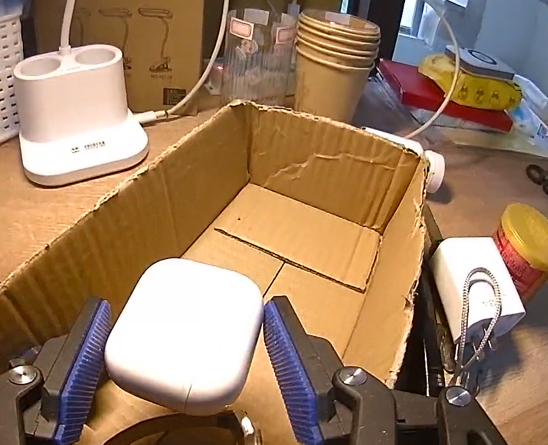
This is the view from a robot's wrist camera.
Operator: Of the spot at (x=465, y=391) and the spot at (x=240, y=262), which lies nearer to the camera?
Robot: the spot at (x=465, y=391)
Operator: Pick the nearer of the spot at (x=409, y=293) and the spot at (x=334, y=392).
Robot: the spot at (x=334, y=392)
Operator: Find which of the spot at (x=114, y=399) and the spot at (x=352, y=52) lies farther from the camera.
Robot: the spot at (x=352, y=52)
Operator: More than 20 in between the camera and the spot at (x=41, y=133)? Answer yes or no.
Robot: no
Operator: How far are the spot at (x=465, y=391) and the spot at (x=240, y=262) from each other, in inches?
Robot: around 6.3 in
